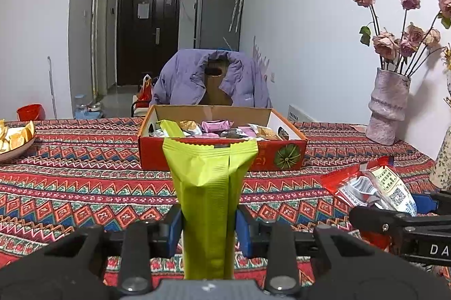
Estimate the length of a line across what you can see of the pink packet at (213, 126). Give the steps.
True span ≈ 7.1 cm
Endpoints: (201, 127), (231, 125)
Span in the image = √((231 - 201)² + (127 - 125)²) = 30 px
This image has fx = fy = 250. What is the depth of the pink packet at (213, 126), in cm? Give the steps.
Depth = focal length × true span / span in the image = 250 × 7.1 / 30 = 59.2 cm
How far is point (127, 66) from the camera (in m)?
4.528
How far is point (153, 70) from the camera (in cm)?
465.3
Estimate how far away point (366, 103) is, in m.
0.925
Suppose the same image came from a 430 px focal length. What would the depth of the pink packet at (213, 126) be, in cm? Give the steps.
Depth = focal length × true span / span in the image = 430 × 7.1 / 30 = 101.8 cm
